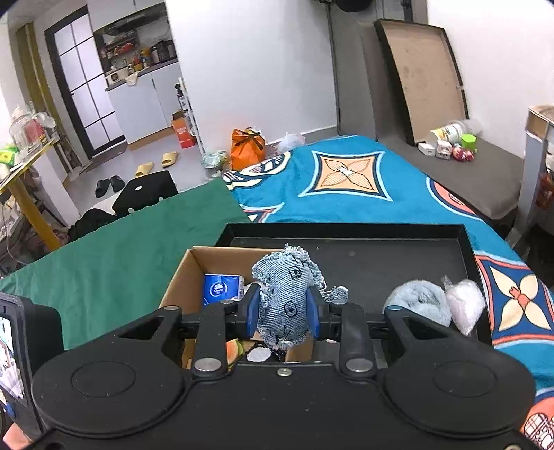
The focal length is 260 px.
Query: How far into the scene is the point at (461, 149), counting from the camera in cm? A rough figure will do. Write numbers in words.
Result: Fifty-four centimetres.
Query: Is it the point at (133, 70) or the point at (434, 230) that's farther from the camera?
Result: The point at (133, 70).
Query: Camera distance of the point at (325, 240) in cm? A rough figure will do. Write numbers in words.
Result: Thirty-nine centimetres.
Query: I wonder if the point at (149, 276) is further away from the camera than the point at (222, 225). True or false?
Result: False.
